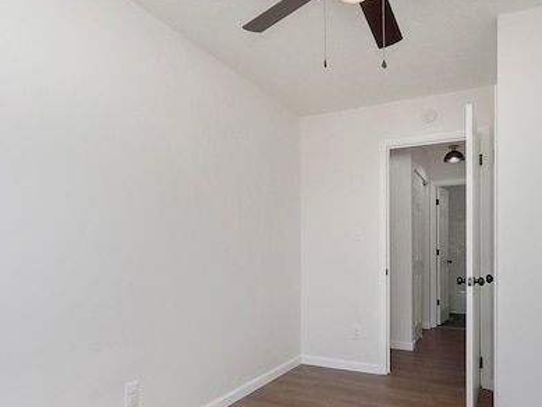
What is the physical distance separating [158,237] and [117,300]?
0.43 m

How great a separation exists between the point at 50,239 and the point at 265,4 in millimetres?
1646

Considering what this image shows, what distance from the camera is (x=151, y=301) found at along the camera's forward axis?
225cm

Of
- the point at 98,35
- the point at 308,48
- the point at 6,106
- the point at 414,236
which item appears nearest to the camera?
the point at 6,106

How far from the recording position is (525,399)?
6.63 ft

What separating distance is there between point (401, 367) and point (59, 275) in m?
3.07

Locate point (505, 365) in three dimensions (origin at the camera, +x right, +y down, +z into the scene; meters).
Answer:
(1.35, 0.94, 2.08)

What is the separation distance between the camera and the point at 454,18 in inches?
91.6

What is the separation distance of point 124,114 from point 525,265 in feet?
7.76

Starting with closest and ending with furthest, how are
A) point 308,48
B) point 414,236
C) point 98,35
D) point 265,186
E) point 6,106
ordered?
1. point 6,106
2. point 98,35
3. point 308,48
4. point 265,186
5. point 414,236

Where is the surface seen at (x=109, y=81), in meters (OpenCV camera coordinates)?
(-0.83, -0.62, 2.15)

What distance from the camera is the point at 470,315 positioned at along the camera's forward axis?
93.4 inches

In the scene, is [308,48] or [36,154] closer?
[36,154]

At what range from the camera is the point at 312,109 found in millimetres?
3853

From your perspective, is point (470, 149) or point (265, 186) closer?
point (470, 149)

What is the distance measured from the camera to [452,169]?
544 centimetres

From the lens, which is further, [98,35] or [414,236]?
[414,236]

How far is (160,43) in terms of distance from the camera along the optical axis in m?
2.47

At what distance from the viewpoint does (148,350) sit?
2208mm

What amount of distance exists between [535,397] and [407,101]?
2.54 metres

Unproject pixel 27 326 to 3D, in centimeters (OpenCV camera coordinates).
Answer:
(-102, 53, 168)

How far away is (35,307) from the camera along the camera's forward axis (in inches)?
67.8

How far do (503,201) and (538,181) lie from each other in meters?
0.20
